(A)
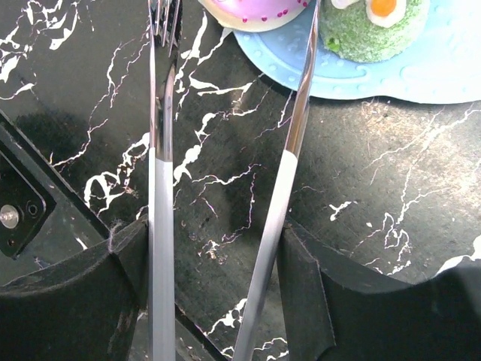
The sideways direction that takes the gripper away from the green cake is left.
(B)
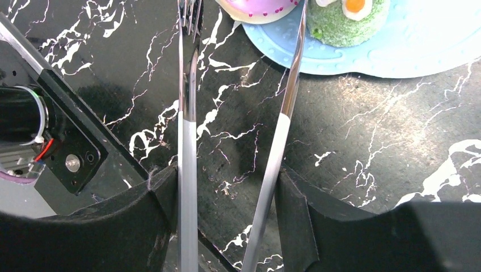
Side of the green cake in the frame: right.
